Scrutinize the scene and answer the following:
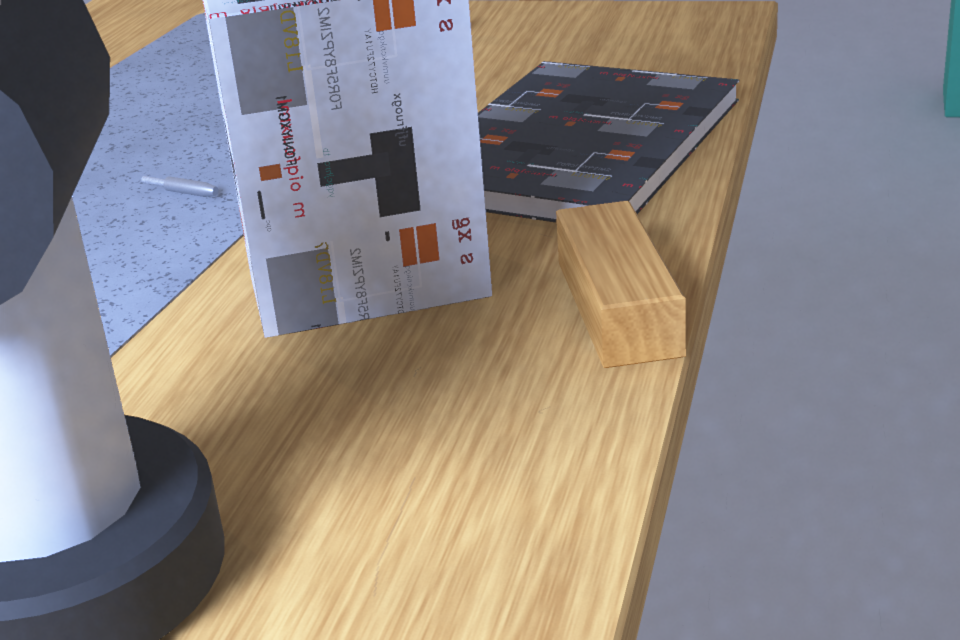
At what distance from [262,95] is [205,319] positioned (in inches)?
4.80

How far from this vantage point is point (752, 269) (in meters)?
2.314

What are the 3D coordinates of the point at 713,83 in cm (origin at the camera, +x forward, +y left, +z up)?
(81.8, -13.7, 13.9)

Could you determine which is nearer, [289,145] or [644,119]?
[289,145]

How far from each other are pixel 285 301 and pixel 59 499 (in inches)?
7.76

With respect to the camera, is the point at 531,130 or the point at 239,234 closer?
the point at 239,234

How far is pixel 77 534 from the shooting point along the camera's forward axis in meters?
0.440

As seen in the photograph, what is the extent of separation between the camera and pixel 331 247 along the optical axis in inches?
23.85

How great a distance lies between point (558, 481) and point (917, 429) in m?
1.485

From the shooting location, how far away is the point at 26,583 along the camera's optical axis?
0.426 m

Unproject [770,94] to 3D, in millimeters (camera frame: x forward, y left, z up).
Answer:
(3000, -625, 485)

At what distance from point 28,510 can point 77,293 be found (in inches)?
2.73

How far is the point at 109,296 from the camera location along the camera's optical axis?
2.176 ft

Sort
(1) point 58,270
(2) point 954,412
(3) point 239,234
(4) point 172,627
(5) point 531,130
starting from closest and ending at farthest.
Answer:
(1) point 58,270
(4) point 172,627
(3) point 239,234
(5) point 531,130
(2) point 954,412

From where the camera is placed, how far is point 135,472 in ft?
1.516

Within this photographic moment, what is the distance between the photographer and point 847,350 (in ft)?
6.795

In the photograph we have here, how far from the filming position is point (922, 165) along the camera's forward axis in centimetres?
262.3
